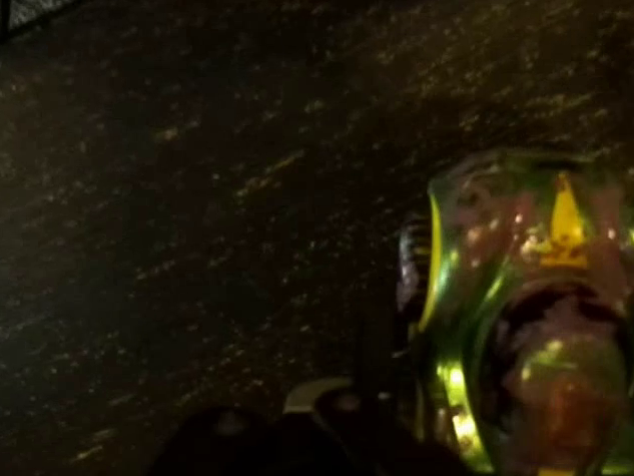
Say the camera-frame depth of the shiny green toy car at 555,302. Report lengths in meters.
About 0.136 m from the camera.

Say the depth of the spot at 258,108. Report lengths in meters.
About 0.198 m from the camera.

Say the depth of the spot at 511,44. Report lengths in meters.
About 0.188 m from the camera.

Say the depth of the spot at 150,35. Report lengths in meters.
About 0.198 m from the camera.

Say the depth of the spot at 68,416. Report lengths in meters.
About 0.218 m from the camera.

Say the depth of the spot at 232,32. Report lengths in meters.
About 0.196 m from the camera.

